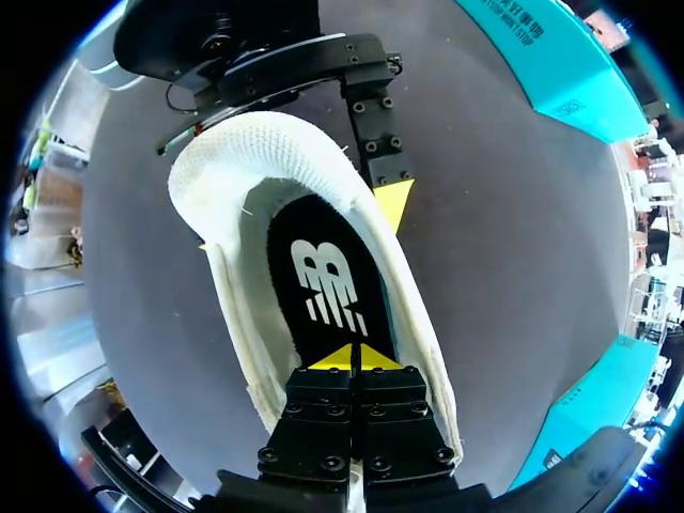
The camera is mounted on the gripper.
please estimate depth for the spot at pixel (492, 171)
Reply in plain English. Looks like 161 mm.
Order the black insole at (320, 273) and the spot at pixel (545, 198) by distance to the camera: which is closest? Reply in plain English. The black insole at (320, 273) is closer to the camera.
Distance of the spot at pixel (448, 332) from the lens? Reply in plain English. It's 168 mm away.
What is the depth value of the spot at pixel (486, 177)? Reply in plain English. Somewhere near 161 mm.
How far off is the spot at pixel (412, 165) from whoever took this picture? Reply in plain English. The depth is 157 mm.
How much distance lies between the spot at pixel (492, 171) and the spot at pixel (486, 177), point to point? Reply in plain English. Around 10 mm.
